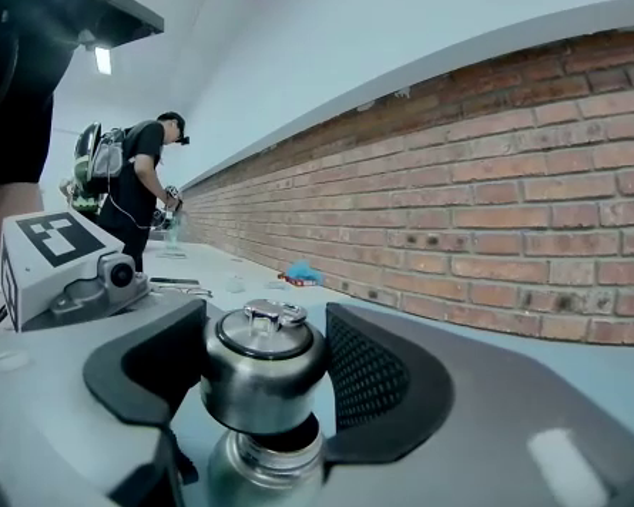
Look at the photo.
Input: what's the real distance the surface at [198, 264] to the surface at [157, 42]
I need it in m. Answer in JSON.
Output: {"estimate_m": 2.713}
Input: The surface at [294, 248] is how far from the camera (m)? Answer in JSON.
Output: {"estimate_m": 0.943}
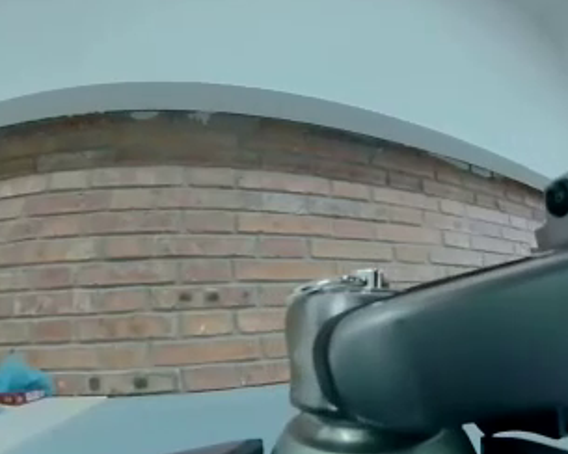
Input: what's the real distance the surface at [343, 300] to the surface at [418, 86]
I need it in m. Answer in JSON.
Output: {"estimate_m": 0.869}
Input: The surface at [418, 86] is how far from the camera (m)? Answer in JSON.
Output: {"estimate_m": 0.746}
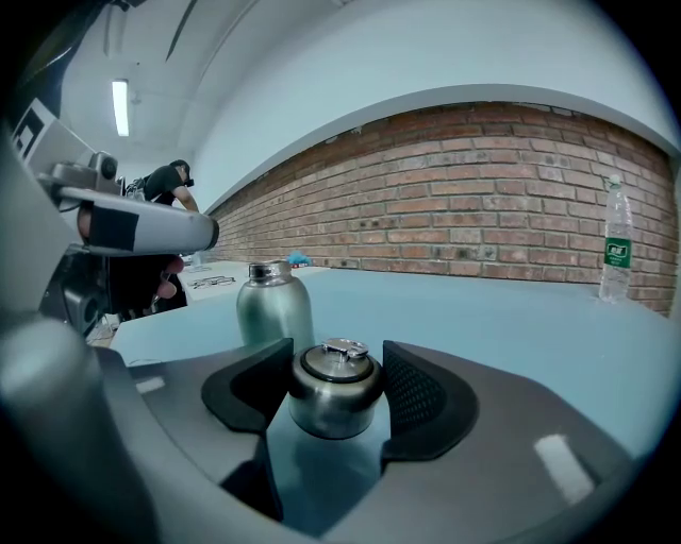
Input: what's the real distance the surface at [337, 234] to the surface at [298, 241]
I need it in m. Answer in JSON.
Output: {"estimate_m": 0.275}
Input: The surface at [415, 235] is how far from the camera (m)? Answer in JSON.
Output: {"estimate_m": 0.551}
